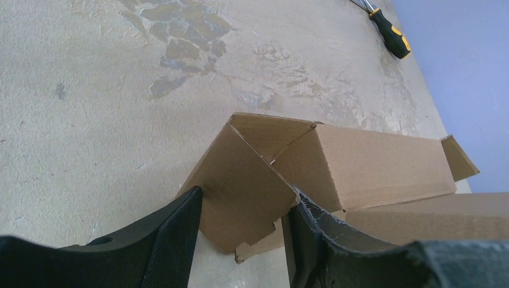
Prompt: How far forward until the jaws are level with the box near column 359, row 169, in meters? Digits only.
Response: 0.009

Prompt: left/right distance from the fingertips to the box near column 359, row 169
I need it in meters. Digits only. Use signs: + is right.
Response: +0.067

